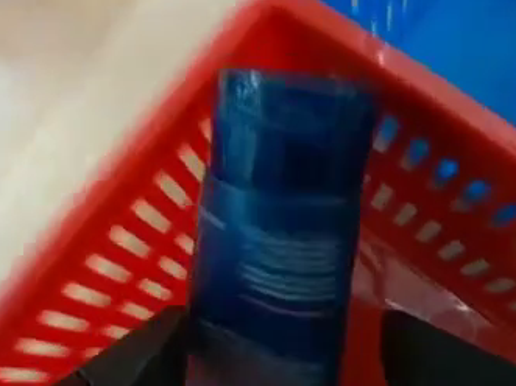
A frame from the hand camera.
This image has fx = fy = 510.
[request] To get the dark blue tube at (273, 268) straight ahead of the gripper, up or down in its camera view?
[reply] Up
[request] What's the lateral misalignment of the dark blue tube at (273, 268) relative to the jaws, in mm? Roughly is fine.
[reply] 4mm left
